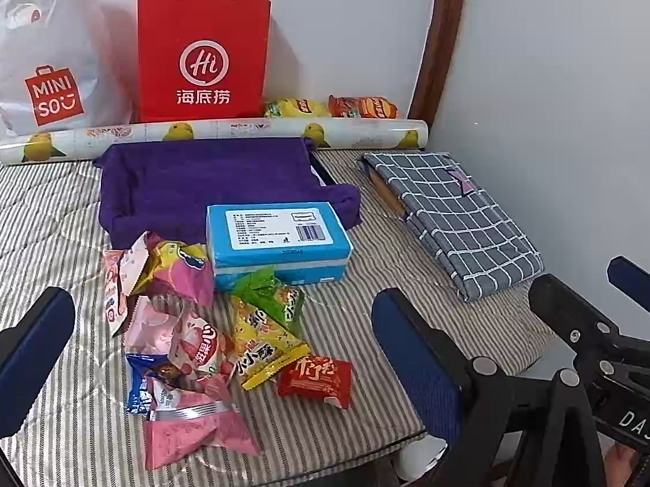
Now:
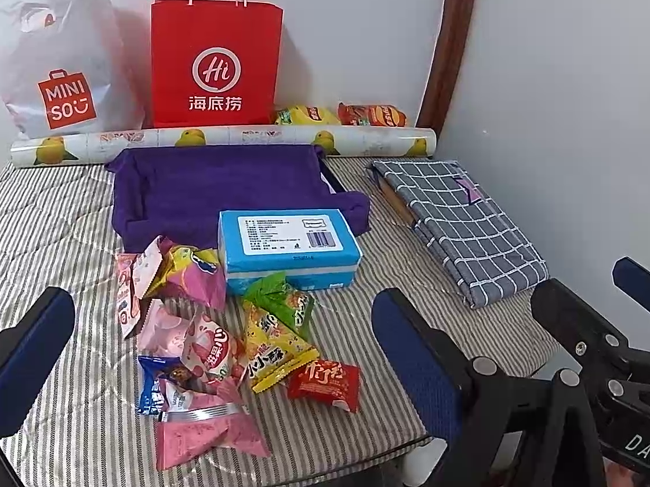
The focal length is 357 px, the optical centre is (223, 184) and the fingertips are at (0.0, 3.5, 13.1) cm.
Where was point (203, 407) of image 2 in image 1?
[191, 406]
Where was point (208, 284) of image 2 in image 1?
[196, 280]
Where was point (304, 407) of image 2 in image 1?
[295, 404]
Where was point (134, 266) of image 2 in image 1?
[121, 262]
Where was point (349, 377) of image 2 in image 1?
[341, 373]
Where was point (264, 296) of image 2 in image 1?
[252, 291]
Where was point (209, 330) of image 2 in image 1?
[197, 327]
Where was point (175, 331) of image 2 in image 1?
[163, 328]
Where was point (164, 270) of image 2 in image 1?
[151, 266]
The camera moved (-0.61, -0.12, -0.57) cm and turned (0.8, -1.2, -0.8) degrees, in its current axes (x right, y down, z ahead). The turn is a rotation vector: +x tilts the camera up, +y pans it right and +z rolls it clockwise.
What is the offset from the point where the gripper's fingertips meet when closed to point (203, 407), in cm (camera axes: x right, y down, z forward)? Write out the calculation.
Match in image 1: (191, 406)
Lens distortion: too large to triangulate
Depth by eye ≈ 23.7 cm
Right of the camera ≈ -1.5 cm
Down from the camera ≈ 17.3 cm
From the fingertips = (right, down, depth) - fingertips = (-1.5, 17.3, 23.7) - (0.0, 3.5, 13.1) = (-1.5, 13.8, 10.6) cm
If I closed now, would that point be between the fingertips? no
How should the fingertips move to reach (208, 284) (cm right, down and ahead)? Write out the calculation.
Match in image 1: (196, 280)
Lens distortion: small
Corrected for the turn = (196, 280) rotated by (-0.8, 1.2, 0.8) degrees = (202, 285)
Parallax in x = 202 - 208 = -6 px, too small to triangulate
Depth by eye ≈ 34.3 cm
Right of the camera ≈ -1.5 cm
Down from the camera ≈ 9.9 cm
From the fingertips = (right, down, depth) - fingertips = (-1.5, 9.9, 34.3) - (0.0, 3.5, 13.1) = (-1.5, 6.4, 21.2) cm
If I closed now, would that point be between the fingertips? no
